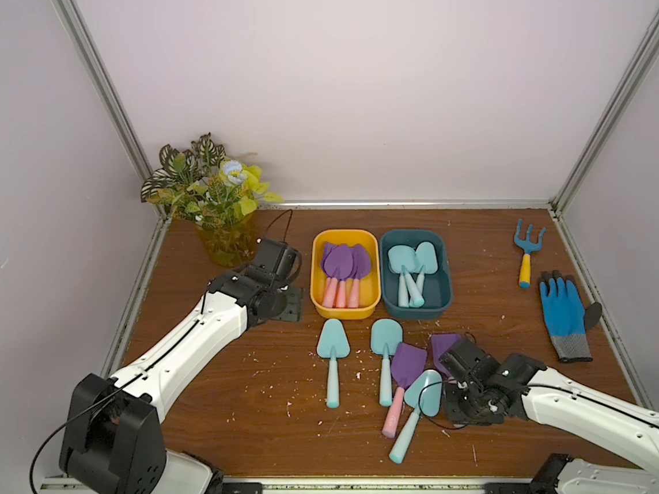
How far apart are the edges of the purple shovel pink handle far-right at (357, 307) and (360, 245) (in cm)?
18.1
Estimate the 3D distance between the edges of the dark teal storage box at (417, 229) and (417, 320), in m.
0.239
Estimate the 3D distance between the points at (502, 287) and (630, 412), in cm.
58.1
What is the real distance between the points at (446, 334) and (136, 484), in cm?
71.6
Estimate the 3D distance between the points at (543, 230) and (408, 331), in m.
0.503
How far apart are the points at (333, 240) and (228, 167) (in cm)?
31.5
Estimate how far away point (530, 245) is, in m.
1.132
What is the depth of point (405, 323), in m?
0.980
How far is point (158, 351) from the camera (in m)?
0.489
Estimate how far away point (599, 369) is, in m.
0.930
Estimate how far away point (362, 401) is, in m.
0.871
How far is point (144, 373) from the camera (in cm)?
45.9
